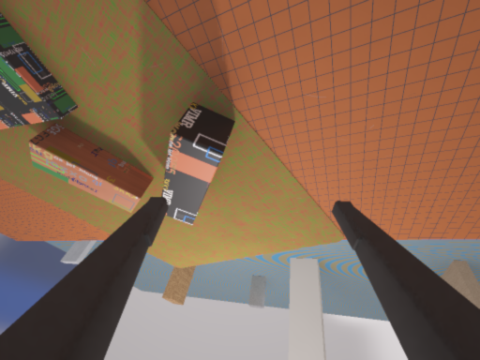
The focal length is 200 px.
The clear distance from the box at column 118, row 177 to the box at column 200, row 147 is 0.027 meters.
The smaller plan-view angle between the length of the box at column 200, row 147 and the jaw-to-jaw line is 70°.
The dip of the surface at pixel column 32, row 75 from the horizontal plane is 90°.
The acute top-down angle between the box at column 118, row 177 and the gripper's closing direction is 35°.
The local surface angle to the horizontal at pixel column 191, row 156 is 0°.
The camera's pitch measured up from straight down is 48°.
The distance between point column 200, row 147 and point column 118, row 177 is 0.139 meters.
